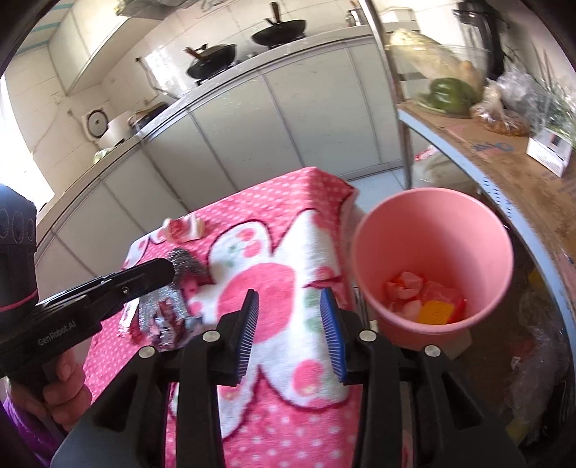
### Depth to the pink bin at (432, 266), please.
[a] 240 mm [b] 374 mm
b

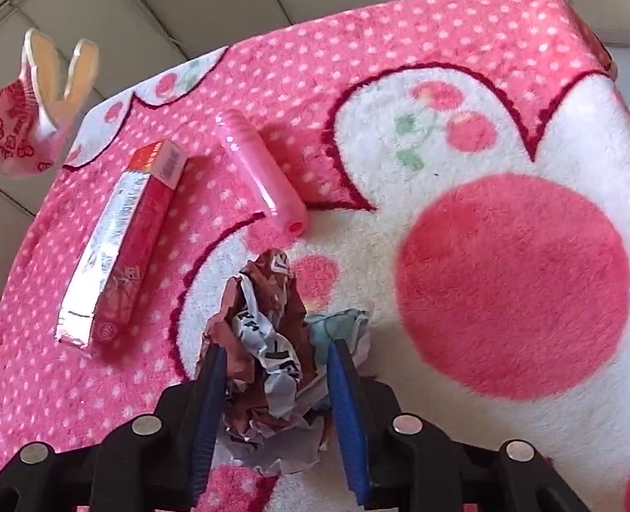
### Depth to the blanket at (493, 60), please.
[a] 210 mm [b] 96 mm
a

